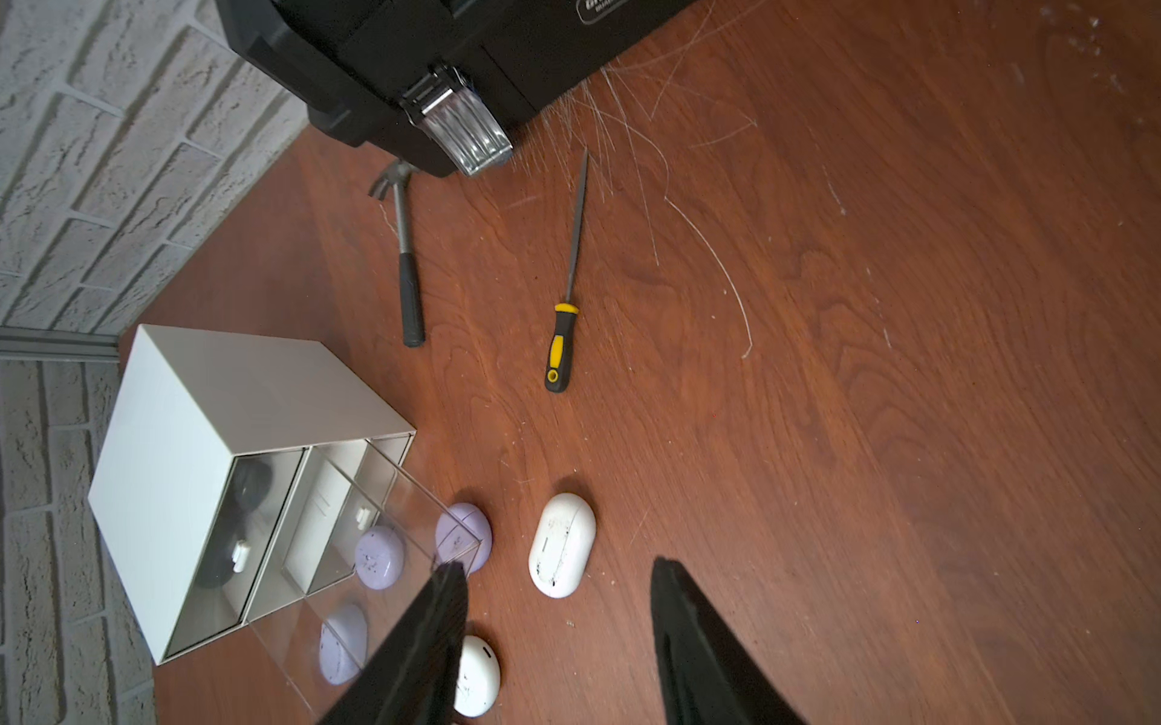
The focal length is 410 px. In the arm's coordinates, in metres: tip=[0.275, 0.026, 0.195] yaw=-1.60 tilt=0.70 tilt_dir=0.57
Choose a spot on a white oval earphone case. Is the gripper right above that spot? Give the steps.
White oval earphone case: at (560, 545)
Going straight down, the gripper lands at: (687, 468)
Error right in the image ≈ -0.080 m
Error up in the image ≈ -0.049 m
Image right, in the arm's axes = (cos(yaw), sin(yaw)) = (cos(-1.60), sin(-1.60)) = (-0.029, -1.000)
Image up, in the arm's axes = (-sin(yaw), cos(yaw)) = (1.000, -0.029)
Move = error right · image right + error up · image up = -0.080 · (-0.029, -1.000) + (-0.049) · (1.000, -0.029) = (-0.047, 0.081) m
New position = tip + move = (0.275, 0.026) + (-0.047, 0.081) = (0.228, 0.107) m
Length of the move = √((-0.047)² + 0.081²) = 0.094 m
Lined up (within 0.02 m)? 0.094 ≥ 0.02, so no
